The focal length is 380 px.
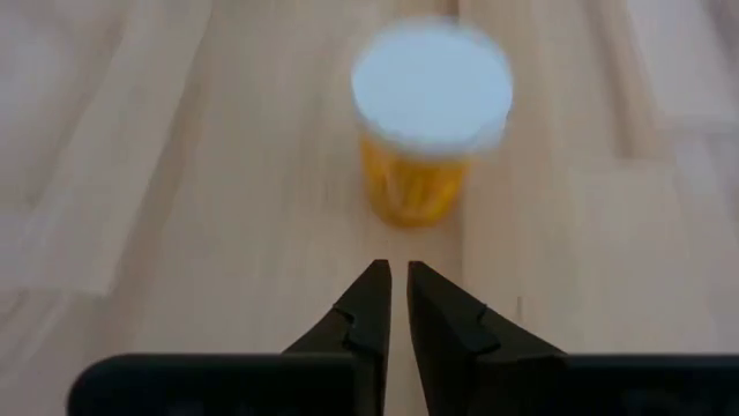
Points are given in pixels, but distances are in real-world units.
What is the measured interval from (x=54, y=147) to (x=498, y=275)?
207 mm

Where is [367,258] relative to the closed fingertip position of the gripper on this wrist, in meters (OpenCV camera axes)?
(-0.011, 0.000, 0.041)

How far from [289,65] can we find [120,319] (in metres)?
0.14

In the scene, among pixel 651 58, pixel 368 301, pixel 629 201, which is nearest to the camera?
pixel 368 301

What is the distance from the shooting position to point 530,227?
0.507ft

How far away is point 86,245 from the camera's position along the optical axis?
0.503ft

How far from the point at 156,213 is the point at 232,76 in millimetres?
78

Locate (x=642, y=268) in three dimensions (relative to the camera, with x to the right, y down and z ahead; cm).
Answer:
(10.9, 2.3, 14.7)

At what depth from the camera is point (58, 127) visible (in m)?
0.18

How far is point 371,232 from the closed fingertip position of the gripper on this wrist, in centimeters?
4.7

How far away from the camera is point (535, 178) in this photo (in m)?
0.16

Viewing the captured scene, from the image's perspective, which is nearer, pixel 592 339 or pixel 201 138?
pixel 592 339

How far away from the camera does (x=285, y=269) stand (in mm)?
148

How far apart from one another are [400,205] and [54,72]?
0.639 feet

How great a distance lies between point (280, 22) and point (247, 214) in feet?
0.37

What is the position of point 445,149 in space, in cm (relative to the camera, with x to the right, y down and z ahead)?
(2.0, -1.6, 9.7)

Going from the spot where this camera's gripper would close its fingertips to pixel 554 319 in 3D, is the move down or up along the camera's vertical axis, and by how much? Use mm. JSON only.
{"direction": "down", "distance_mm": 22}

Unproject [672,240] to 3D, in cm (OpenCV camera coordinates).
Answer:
(12.5, 1.2, 15.2)

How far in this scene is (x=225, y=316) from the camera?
0.14m

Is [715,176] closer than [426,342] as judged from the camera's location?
No

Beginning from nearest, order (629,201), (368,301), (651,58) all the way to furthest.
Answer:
(368,301) → (629,201) → (651,58)

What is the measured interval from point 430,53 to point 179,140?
126 millimetres

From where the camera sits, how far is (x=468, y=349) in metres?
0.06

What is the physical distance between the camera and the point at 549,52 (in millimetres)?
193

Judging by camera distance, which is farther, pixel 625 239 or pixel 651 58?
pixel 651 58

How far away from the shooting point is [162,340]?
138 mm

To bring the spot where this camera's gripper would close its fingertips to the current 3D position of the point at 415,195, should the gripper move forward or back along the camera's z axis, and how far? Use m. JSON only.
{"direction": "forward", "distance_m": 0.018}
